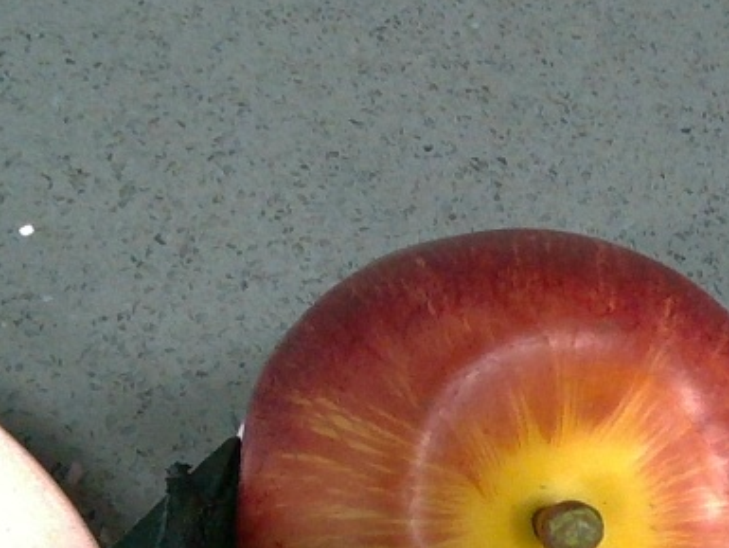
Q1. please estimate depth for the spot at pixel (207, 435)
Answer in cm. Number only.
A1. 19.4

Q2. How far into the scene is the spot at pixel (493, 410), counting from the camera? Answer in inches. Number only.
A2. 3.0

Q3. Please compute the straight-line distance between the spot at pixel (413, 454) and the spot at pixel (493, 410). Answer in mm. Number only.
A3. 9

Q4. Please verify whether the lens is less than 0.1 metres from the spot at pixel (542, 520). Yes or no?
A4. Yes.

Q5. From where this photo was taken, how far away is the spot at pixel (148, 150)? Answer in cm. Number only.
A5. 23.9

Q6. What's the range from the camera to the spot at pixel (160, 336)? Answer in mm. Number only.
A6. 208

